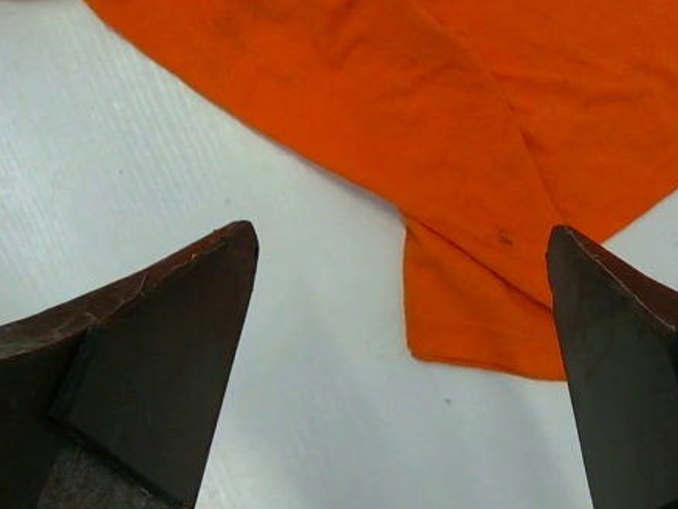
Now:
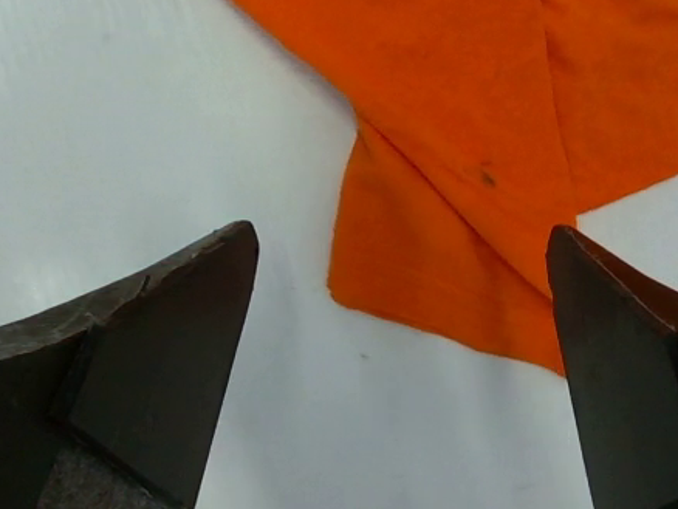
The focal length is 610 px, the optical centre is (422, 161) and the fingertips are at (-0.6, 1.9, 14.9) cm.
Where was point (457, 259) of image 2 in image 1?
[500, 305]
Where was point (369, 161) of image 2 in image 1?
[418, 246]
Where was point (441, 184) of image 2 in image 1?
[474, 251]
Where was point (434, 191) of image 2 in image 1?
[469, 257]
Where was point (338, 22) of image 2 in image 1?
[377, 155]
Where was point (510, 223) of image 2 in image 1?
[530, 270]
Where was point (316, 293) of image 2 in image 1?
[401, 356]
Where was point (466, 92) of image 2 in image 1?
[474, 182]
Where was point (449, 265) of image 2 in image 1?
[495, 312]
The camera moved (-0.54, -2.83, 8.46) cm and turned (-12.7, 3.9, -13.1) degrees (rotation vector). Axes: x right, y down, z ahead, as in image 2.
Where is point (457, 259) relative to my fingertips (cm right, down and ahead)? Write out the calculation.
In image 1: (500, 305)
Lens distortion: small
With the camera's turn undone = (500, 305) rotated by (12.7, -3.9, 13.1) degrees = (438, 177)
Shift in y = 177 - 259 = -82 px
Pixels from centre = 177 - 161 = 16 px
Depth = (focal length · move down - pixels from centre · move ahead) / shift = (610 · (-2.83) - 16 · 8.46) / (-82) = (-1726.3 - 135.36) / (-82) = -1861.66 / (-82) = 22.7 cm
Right of the camera = (x - centre x) · depth / focal length = (457 - 422) · 22.7 / 610 = 1.3 cm
Down from the camera = (y - centre y) · depth / focal length = (259 - 161) · 22.7 / 610 = 3.6 cm
From the fingertips = (right, down, depth) - fingertips = (1.3, 3.6, 22.7) - (-0.6, 1.9, 14.9) = (1.9, 1.7, 7.8) cm
Between the fingers? no
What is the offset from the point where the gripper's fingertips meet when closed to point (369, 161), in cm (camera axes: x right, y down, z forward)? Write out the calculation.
In image 1: (418, 246)
Lens distortion: small
With the camera's turn undone = (418, 246) rotated by (12.7, -3.9, 13.1) degrees = (373, 103)
Shift in y = 103 - 161 = -58 px
Pixels from centre = 103 - 161 = -58 px
Depth = (focal length · move down - pixels from centre · move ahead) / shift = (610 · (-2.83) - (-58) · 8.46) / (-58) = (-1726.3 - (-490.68)) / (-58) = -1235.62 / (-58) = 21.3 cm
Right of the camera = (x - centre x) · depth / focal length = (369 - 422) · 21.3 / 610 = -1.9 cm
Down from the camera = (y - centre y) · depth / focal length = (161 - 161) · 21.3 / 610 = 0.0 cm
From the fingertips = (right, down, depth) - fingertips = (-1.9, 0.0, 21.3) - (-0.6, 1.9, 14.9) = (-1.3, -1.9, 6.4) cm
Between the fingers? no
